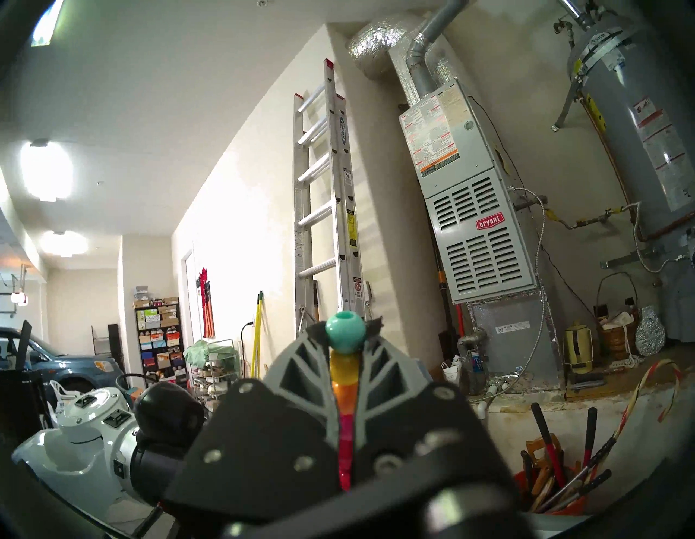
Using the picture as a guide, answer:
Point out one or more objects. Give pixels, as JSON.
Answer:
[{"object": "top teal bead", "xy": [346, 336]}]

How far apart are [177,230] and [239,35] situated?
355.8 cm

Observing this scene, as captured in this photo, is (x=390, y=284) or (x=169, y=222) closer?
(x=390, y=284)

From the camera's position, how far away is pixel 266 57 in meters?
1.908

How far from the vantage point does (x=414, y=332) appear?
1.395 meters

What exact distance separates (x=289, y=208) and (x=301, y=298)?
82.6cm

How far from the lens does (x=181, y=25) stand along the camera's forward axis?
1.425 meters

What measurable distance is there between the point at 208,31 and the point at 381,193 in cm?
172.1

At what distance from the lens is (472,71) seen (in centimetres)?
174.7

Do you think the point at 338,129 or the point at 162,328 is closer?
the point at 338,129

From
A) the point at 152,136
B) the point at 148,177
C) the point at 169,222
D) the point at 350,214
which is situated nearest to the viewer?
the point at 350,214

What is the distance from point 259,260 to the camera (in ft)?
7.540

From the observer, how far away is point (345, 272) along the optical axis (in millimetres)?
1187

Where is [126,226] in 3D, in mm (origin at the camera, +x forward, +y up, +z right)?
(3868, 605, -3538)

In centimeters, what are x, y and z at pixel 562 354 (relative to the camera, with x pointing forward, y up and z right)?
(102.5, -40.2, 97.6)

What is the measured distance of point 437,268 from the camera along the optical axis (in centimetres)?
172.1

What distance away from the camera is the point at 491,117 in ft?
5.517

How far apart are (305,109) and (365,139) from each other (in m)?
0.569
